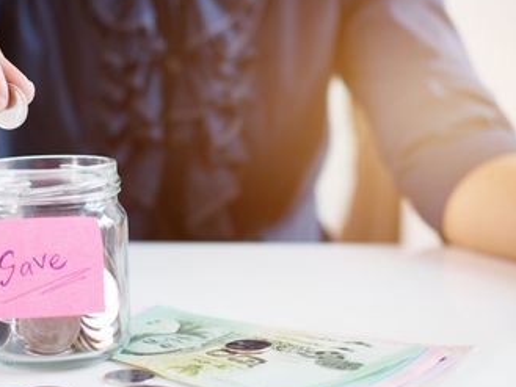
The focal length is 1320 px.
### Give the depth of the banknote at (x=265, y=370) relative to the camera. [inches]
About 22.7 in

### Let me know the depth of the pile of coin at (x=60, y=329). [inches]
About 23.0 in

